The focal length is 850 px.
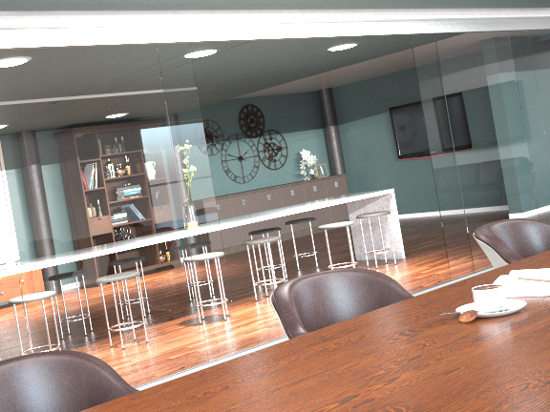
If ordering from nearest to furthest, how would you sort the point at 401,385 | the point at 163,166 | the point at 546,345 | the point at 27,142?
the point at 401,385 → the point at 546,345 → the point at 27,142 → the point at 163,166

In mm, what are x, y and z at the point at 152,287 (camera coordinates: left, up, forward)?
(650, -433, 4463)

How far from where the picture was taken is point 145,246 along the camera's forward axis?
4454mm

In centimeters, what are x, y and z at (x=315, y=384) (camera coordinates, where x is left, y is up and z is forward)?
(-7, -31, 150)

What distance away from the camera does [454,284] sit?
91.2 inches

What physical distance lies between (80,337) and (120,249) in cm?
50

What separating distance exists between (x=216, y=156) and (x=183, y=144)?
25.3 ft

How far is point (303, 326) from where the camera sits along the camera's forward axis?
2.29 meters

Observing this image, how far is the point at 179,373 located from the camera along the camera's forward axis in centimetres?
453

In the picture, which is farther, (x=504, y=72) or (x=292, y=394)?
(x=504, y=72)

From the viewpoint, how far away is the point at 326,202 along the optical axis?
7.87 m

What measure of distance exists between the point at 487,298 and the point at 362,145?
1188 cm

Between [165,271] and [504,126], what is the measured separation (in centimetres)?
346

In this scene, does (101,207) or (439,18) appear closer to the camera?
(101,207)

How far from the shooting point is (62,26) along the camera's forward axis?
4139mm

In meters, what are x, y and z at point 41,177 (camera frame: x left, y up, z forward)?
(1.14, 0.14, 4.07)

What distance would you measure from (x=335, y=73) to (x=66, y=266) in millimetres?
8008

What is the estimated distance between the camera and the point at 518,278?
2.09 meters

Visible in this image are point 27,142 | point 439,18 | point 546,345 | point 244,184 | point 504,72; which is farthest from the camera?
point 244,184

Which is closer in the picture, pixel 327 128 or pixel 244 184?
pixel 244 184

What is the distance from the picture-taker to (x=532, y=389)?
1303mm

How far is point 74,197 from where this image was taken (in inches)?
165

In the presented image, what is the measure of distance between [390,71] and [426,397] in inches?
457
